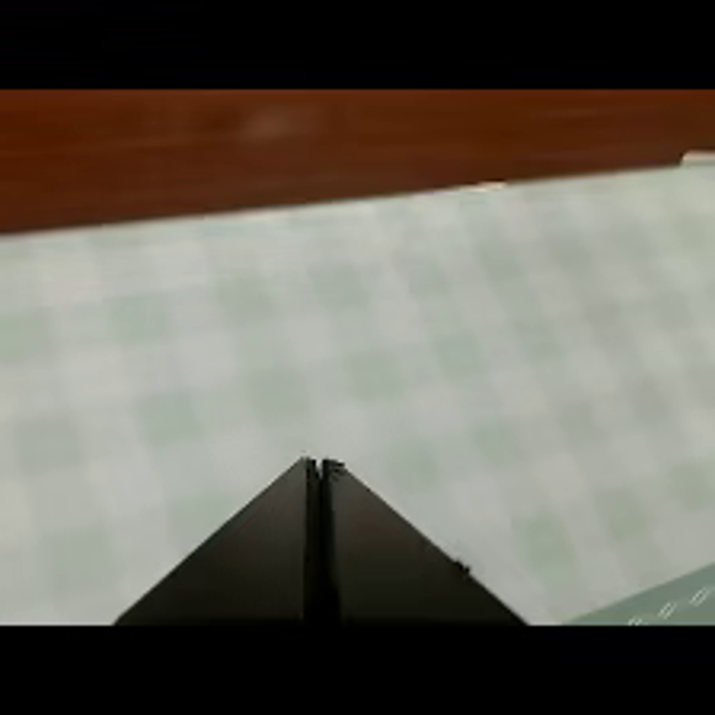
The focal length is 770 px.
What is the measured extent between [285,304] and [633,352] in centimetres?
30.3

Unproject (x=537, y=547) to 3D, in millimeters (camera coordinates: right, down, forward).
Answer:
(146, 127, 547)

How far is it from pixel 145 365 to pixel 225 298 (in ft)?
0.256

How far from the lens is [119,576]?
1.499 ft

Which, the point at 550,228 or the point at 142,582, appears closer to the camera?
the point at 142,582

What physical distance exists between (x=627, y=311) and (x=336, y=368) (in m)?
0.280

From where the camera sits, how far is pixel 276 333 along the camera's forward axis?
553 mm

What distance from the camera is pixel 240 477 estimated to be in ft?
1.653

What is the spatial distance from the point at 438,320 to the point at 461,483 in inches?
5.14

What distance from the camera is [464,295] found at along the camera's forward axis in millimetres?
618

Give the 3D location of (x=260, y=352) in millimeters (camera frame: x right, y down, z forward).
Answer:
(-52, -12, 545)

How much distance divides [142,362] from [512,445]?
0.907ft

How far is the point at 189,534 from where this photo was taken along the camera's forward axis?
0.479 meters

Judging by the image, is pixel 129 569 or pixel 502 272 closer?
pixel 129 569

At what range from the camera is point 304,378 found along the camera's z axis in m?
0.546

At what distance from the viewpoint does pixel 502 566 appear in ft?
1.747

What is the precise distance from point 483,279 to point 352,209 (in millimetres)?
122

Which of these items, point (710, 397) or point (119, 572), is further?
point (710, 397)

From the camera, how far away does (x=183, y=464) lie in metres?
0.496

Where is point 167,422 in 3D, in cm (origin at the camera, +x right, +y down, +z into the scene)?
(-10.9, 3.5, 50.4)

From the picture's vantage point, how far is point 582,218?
69.3 cm
